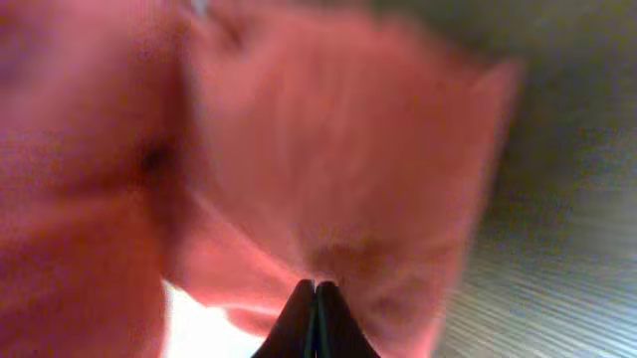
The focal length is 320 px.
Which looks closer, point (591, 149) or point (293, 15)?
point (591, 149)

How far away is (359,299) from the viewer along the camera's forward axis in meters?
0.113

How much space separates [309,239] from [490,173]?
2.57 inches

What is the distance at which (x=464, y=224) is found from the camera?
87 millimetres

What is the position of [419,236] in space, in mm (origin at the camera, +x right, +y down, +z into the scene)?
(31, 17, 96)

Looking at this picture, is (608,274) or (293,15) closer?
(608,274)

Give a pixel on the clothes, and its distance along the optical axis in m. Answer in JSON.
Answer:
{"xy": [328, 149], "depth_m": 0.104}

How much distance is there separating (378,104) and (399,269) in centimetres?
5.3

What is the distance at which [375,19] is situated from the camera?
8.7 centimetres

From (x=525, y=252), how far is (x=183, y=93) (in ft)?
0.453

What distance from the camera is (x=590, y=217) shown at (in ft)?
0.226

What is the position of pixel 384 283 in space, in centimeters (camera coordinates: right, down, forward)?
(2.3, 3.5, 10.8)

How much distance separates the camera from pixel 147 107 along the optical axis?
0.487 ft

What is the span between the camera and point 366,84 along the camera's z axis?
0.091 m

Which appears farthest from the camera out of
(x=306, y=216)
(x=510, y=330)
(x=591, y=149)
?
(x=306, y=216)

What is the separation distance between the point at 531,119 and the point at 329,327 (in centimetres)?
6.2

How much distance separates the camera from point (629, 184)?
0.063m

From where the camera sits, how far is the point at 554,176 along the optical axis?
0.232 feet
